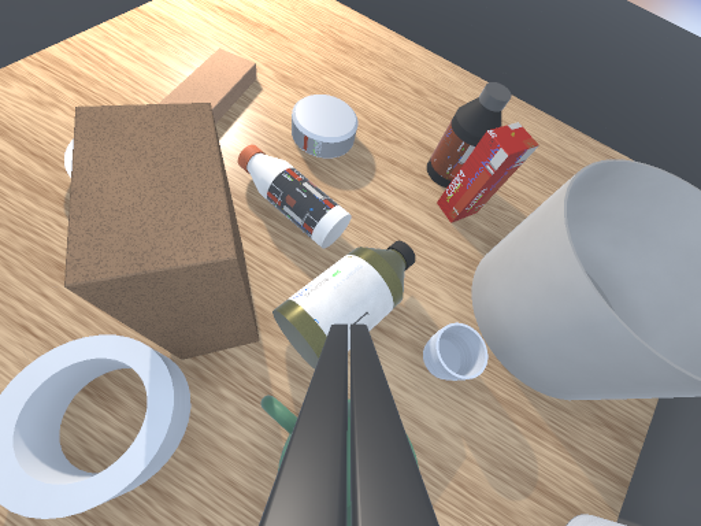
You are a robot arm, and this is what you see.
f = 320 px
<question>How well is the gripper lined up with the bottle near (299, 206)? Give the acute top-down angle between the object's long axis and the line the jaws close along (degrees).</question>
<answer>around 41°</answer>
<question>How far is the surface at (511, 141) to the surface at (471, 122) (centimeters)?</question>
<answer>around 6.0 cm</answer>
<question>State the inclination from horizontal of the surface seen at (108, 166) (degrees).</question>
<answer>around 0°</answer>
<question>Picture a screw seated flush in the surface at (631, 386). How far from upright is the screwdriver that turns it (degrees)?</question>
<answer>around 88°</answer>
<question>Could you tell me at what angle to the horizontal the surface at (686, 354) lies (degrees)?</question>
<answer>around 88°</answer>
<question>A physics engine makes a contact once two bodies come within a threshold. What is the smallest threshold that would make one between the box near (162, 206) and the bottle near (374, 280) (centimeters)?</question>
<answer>around 1.6 cm</answer>
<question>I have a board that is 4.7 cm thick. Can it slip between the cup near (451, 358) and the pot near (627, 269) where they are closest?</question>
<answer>no</answer>
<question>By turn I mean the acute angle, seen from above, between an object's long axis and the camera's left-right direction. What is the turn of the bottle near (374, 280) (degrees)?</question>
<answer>around 43°</answer>
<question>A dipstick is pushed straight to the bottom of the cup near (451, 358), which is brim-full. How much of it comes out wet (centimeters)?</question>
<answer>around 3.9 cm</answer>
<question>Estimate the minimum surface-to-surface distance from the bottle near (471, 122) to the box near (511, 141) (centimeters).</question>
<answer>around 1.1 cm</answer>
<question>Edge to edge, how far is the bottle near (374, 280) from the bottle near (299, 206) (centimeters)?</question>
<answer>around 2.9 cm</answer>
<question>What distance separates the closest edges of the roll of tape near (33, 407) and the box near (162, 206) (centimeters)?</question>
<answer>around 0.6 cm</answer>
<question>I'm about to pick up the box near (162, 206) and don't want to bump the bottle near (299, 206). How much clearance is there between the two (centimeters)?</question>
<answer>around 5.1 cm</answer>
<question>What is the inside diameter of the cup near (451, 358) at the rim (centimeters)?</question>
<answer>around 4.6 cm</answer>
